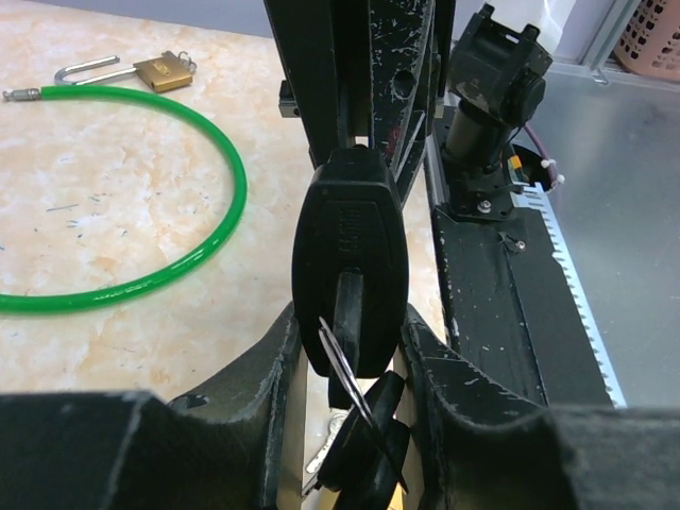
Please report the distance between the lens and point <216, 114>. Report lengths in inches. 20.4
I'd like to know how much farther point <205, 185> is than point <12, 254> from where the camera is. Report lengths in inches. 3.1
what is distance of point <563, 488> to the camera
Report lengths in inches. 1.4
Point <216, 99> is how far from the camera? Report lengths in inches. 21.1
